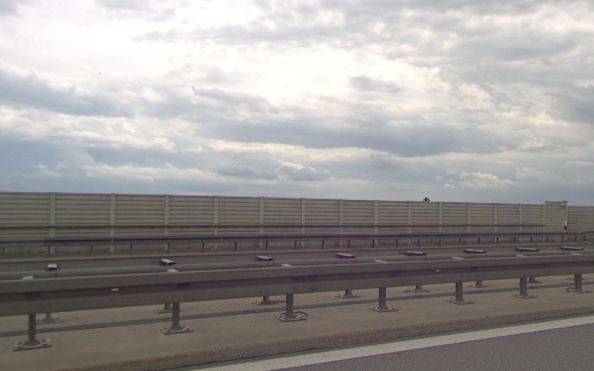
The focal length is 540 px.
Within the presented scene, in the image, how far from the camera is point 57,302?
199 inches

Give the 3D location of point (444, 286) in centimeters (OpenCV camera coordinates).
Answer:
(231, 151, 831)

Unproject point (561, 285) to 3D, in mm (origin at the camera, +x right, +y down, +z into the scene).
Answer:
(4370, 1585, 8630)

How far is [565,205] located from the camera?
34.1 metres

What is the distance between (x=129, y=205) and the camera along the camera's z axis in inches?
843

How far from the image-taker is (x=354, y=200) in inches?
1019

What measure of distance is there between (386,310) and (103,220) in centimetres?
1668

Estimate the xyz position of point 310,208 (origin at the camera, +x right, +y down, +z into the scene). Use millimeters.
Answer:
(656, 997, 24807)

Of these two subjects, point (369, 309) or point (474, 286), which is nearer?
point (369, 309)

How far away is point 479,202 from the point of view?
29.4m

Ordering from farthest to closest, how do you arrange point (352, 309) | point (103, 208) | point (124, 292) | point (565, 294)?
point (103, 208)
point (565, 294)
point (352, 309)
point (124, 292)

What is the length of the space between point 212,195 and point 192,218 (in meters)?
1.25

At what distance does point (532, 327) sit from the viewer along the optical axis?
6.12 meters

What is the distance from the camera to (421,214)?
27.7 m

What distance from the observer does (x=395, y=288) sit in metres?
8.20

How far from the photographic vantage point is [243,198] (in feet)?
76.9

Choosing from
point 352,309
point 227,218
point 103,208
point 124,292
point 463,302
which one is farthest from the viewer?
point 227,218

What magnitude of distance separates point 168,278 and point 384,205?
21744 millimetres

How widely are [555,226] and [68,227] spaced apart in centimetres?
2514

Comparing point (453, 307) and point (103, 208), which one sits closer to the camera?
point (453, 307)

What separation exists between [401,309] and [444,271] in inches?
36.6

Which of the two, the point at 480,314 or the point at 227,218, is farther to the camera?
the point at 227,218

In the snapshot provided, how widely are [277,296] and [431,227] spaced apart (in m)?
20.0
